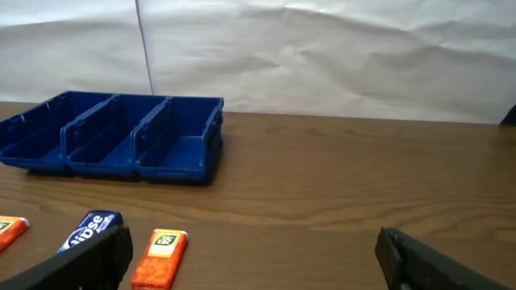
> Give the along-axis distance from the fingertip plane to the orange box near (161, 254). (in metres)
Roughly 0.106 metres.
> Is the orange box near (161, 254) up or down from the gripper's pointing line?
Down.
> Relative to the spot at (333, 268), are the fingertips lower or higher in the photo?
Higher.
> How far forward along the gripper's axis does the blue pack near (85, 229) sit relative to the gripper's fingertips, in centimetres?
Roughly 12.4 centimetres.
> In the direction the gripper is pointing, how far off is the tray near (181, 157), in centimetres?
Roughly 30.9 centimetres.
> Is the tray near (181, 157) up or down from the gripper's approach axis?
Down.
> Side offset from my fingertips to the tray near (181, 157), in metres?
0.132 metres to the left.
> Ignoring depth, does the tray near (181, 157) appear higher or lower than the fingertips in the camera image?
Higher.
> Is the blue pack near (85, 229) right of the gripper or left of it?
Left.
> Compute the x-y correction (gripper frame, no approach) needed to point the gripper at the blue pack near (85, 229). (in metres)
0.182 metres to the left and 0.132 metres down.
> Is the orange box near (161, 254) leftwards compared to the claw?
Yep.
